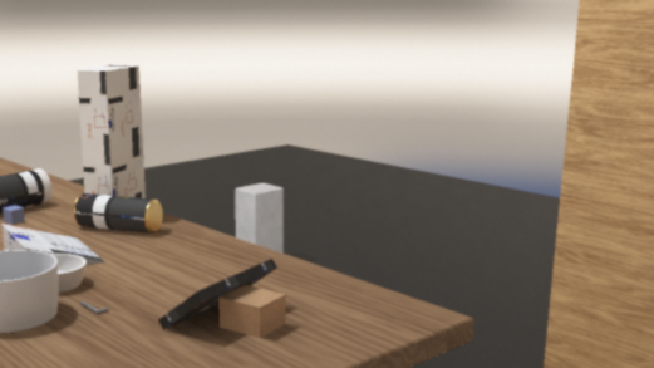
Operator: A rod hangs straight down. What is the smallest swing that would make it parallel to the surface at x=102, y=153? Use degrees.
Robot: Roughly 0°
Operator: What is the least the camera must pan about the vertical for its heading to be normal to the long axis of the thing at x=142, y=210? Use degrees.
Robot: Roughly 16°
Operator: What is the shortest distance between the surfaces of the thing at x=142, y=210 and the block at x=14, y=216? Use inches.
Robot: Roughly 4.0 in
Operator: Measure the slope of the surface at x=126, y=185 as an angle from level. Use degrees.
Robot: Roughly 90°
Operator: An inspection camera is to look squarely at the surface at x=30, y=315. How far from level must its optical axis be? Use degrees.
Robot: Roughly 7°
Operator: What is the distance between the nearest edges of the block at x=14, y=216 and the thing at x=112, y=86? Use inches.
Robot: Roughly 3.9 in
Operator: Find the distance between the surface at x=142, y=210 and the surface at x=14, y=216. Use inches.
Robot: Roughly 9.2 in
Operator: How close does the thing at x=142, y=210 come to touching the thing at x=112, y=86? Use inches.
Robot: Roughly 0.5 in
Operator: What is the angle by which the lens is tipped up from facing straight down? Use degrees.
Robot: Roughly 77°
